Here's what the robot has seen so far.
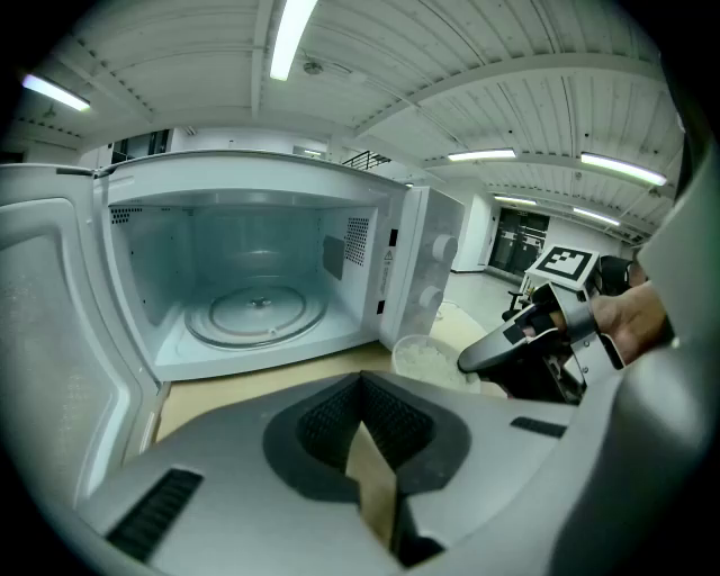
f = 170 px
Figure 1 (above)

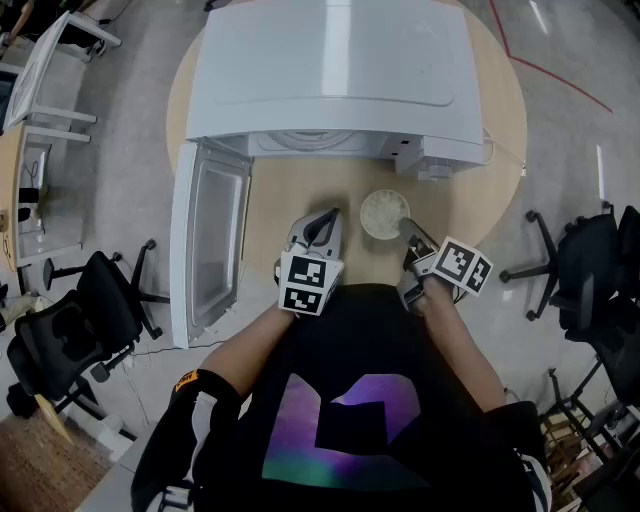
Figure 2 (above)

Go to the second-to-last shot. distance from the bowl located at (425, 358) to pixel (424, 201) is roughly 18 centimeters
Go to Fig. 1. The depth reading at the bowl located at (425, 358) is 18 centimeters.
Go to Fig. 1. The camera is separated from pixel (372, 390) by 9 centimeters.
